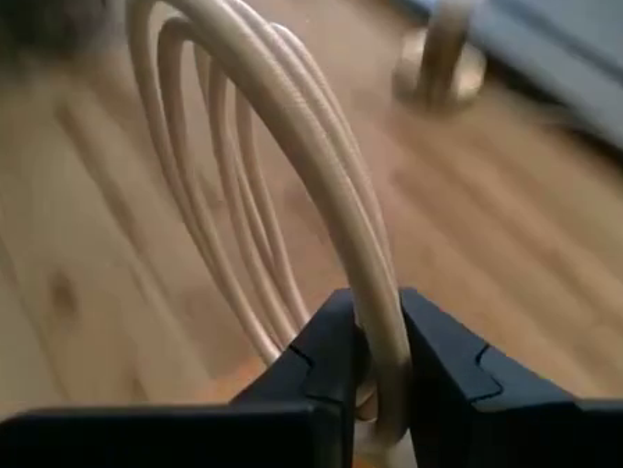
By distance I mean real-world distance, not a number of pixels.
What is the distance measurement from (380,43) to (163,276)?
374 millimetres

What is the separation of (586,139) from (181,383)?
0.453 metres

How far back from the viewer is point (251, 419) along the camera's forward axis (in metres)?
0.035

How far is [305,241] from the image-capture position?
0.407 meters

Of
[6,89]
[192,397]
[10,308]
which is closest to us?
[192,397]

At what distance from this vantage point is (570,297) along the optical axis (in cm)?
36.7

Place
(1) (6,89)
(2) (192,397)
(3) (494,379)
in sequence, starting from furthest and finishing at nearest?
(1) (6,89) → (2) (192,397) → (3) (494,379)

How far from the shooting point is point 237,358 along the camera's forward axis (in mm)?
357

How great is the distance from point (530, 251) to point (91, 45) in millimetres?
553

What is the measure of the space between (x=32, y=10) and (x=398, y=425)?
0.672 metres

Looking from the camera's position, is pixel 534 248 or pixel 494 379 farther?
pixel 534 248

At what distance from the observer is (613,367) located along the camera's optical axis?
0.337 meters

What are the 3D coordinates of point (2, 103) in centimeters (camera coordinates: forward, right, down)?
(51.6, -34.4, -14.5)

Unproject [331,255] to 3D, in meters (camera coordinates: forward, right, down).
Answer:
(0.399, 0.019, 0.019)

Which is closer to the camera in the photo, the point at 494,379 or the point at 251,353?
the point at 494,379

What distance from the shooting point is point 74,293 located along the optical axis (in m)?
0.393

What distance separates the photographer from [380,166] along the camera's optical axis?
0.446 metres

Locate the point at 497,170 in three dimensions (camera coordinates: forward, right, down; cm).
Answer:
(43.8, 18.6, -6.3)

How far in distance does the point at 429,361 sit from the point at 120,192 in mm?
429

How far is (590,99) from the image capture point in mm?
578

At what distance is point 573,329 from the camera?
35.4 cm

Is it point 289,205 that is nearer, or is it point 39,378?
point 39,378

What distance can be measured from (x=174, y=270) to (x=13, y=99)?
0.308 metres
